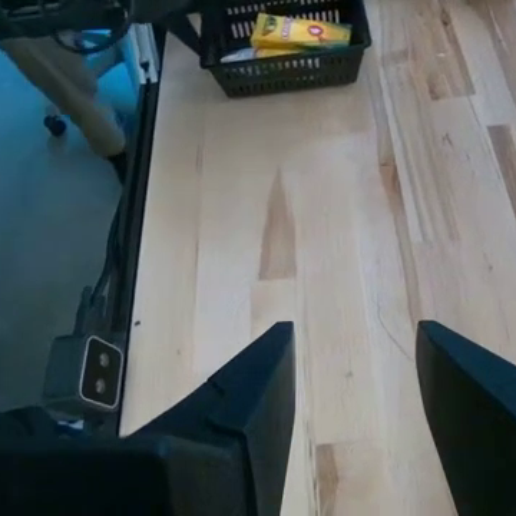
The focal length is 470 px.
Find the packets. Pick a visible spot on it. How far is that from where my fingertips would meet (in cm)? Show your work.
Where the fingertips would meet: pixel (364, 338), depth ~ 10.9 cm
Packets: pixel (301, 33), depth ~ 45.7 cm
Forward = object depth - fingertip depth = 45.7 - 10.9 = 34.8 cm
Right of the fingertips ~ -2.8 cm
Down from the fingertips ~ -24.1 cm
Straight-line distance = sqrt(forward**2 + right**2 + down**2) = sqrt(34.8**2 + (-2.8)**2 + (-24.1)**2) = 42.4 cm
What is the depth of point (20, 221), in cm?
146.0
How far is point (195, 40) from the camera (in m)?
0.452
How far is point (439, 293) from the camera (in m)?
0.357
